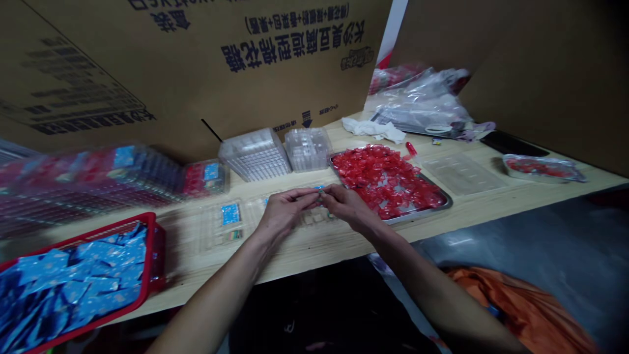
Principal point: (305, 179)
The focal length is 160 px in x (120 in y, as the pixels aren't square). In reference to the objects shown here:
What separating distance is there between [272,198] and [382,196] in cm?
27.4

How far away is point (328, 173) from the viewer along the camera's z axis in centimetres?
46.6

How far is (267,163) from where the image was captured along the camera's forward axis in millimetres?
428

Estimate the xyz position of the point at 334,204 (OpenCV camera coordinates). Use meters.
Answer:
(0.049, 0.057, 0.265)

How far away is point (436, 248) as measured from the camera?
909 millimetres

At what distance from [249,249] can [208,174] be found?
337 mm

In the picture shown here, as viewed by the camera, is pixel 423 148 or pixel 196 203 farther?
pixel 423 148

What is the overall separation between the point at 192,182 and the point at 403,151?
646 millimetres

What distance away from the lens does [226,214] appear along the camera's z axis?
0.394 meters

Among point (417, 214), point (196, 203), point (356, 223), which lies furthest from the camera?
point (196, 203)

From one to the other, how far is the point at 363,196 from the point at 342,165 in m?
0.132

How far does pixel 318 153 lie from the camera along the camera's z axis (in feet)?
1.389

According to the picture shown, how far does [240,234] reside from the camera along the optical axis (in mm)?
354

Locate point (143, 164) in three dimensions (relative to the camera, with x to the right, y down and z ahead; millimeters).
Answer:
(-375, -46, 362)

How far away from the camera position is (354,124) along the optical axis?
0.587 m

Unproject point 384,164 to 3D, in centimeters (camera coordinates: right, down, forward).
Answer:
(22.9, -5.4, 45.2)

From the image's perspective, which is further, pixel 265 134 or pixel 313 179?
pixel 313 179

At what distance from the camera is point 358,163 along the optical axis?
44.0 centimetres

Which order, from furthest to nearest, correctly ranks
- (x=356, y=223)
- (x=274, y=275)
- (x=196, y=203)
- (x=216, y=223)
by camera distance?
(x=196, y=203) > (x=216, y=223) > (x=274, y=275) > (x=356, y=223)

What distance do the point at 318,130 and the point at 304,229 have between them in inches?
14.82

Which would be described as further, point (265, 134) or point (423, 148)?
point (423, 148)

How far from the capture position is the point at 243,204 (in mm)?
419

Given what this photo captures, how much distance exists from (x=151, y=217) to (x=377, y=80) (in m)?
1.119
